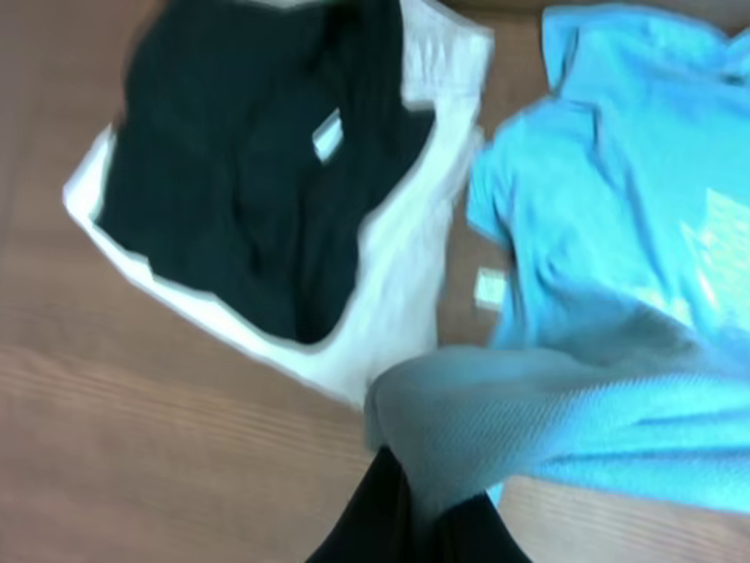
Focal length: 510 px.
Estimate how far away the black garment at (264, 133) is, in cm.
36.6
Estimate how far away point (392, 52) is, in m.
0.349
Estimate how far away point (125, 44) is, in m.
0.504
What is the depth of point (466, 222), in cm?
42.9
